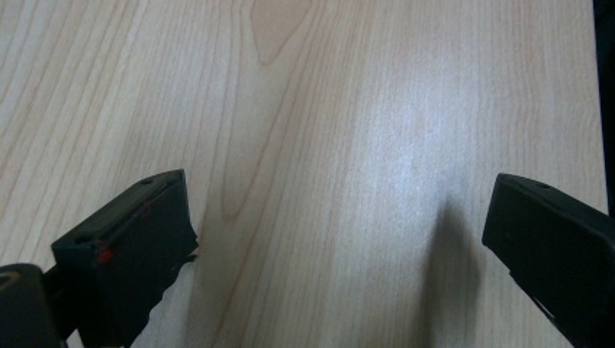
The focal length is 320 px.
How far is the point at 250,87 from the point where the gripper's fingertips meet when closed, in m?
0.050

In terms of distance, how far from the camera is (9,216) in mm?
101

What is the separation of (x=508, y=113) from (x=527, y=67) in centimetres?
2.3

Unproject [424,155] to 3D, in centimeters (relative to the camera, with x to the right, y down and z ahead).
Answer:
(4.1, -0.6, 11.0)

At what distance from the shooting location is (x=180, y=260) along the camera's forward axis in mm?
81

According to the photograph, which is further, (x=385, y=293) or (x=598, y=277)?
(x=385, y=293)

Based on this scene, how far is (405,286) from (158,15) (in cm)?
13.5

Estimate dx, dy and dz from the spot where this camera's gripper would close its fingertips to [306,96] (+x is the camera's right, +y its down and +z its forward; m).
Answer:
(-0.010, -0.036, 0.001)

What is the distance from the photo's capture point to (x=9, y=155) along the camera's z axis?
0.349ft

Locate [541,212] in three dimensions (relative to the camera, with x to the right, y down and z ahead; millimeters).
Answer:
(51, 8, 69)

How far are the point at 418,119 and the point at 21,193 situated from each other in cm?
13.8

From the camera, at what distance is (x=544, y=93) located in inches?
4.66

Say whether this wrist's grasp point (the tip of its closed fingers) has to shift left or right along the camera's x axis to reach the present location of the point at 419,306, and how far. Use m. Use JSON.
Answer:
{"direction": "right", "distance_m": 0.025}

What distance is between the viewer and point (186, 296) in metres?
0.096

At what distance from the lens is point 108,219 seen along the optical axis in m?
0.061

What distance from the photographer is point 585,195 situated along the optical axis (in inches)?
4.26

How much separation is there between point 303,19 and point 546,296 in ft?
0.385

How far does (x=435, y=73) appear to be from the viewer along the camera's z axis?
119mm

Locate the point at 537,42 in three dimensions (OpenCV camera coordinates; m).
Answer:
(0.092, -0.053, 0.125)

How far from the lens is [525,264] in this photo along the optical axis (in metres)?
0.074

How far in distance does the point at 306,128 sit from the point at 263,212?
1.30 inches

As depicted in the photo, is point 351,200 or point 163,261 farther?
point 351,200

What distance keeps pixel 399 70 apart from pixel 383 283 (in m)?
0.077

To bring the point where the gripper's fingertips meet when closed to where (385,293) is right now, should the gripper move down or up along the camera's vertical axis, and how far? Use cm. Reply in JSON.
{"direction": "down", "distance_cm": 3.0}

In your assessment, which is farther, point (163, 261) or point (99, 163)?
point (99, 163)
